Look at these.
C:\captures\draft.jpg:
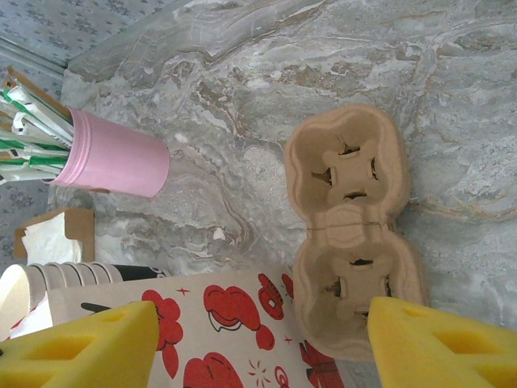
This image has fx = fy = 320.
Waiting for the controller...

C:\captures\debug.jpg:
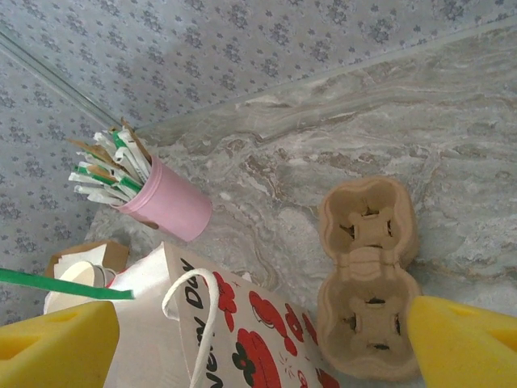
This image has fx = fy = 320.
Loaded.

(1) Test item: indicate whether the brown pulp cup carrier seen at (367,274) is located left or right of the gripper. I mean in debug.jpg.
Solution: right
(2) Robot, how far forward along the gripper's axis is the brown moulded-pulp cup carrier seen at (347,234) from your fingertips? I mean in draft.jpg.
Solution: approximately 156 millimetres
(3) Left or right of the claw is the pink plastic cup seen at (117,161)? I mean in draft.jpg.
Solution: left
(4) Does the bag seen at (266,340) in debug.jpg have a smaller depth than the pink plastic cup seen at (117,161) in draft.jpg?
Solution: yep
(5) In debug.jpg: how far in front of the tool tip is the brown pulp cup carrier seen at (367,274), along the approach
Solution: approximately 193 millimetres
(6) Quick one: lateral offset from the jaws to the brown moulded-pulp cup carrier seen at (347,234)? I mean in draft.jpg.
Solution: right by 74 millimetres
